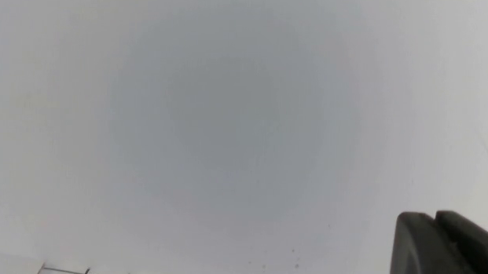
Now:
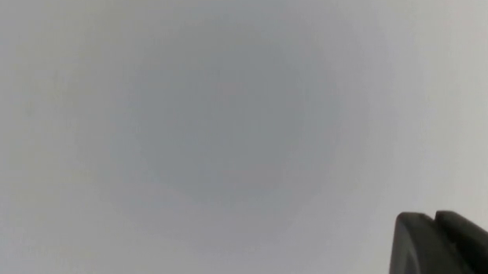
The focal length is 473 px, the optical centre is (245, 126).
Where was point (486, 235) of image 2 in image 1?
on the gripper
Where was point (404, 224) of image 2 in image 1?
on the gripper
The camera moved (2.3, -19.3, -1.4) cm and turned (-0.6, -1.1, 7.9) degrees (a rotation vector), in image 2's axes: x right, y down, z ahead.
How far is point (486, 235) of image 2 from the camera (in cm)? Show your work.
Same point in image 1: it moves with the camera, so can't triangulate
Estimated depth ≈ 9.4 cm
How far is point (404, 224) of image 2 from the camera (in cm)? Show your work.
Same point in image 1: it moves with the camera, so can't triangulate
Estimated depth ≈ 10.5 cm
